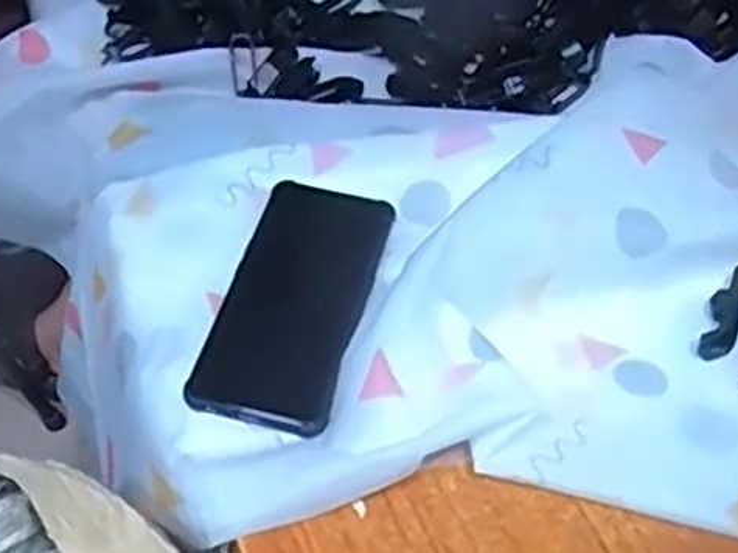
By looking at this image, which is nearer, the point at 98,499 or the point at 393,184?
the point at 98,499

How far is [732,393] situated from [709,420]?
0.024 metres

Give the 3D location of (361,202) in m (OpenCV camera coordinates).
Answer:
(-0.005, -0.044, 0.565)

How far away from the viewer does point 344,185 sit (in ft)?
1.883

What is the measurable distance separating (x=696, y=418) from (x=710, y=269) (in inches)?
3.86

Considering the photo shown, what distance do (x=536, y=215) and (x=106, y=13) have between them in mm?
357

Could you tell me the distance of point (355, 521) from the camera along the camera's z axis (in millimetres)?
446

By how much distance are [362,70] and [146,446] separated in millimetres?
317

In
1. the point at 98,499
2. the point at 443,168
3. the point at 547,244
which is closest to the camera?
the point at 98,499

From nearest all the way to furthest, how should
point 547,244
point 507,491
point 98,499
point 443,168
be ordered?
1. point 98,499
2. point 507,491
3. point 547,244
4. point 443,168

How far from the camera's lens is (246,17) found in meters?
0.666

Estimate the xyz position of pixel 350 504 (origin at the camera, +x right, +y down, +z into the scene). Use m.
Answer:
(-0.009, 0.108, 0.449)

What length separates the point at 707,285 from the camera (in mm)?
542

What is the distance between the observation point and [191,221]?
55.4 cm

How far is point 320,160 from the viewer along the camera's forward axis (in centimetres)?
58.4

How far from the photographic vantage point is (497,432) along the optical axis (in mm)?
460

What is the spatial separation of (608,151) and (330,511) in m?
0.257

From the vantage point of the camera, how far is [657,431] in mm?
484

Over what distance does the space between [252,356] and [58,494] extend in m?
0.130

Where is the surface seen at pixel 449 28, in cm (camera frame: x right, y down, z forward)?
(5.8, -17.9, 68.1)

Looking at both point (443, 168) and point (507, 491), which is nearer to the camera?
point (507, 491)

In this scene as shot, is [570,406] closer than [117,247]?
Yes

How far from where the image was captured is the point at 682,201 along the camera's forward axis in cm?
54.7
